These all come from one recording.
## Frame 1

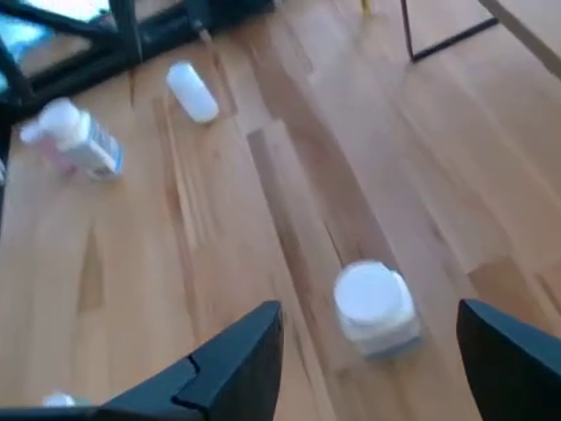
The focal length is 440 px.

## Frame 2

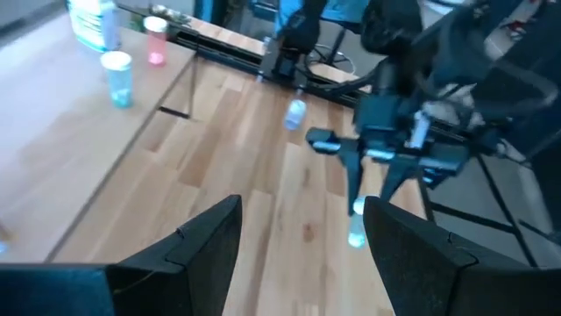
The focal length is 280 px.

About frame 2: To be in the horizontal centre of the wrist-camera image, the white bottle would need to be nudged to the right.
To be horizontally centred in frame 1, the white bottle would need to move left.
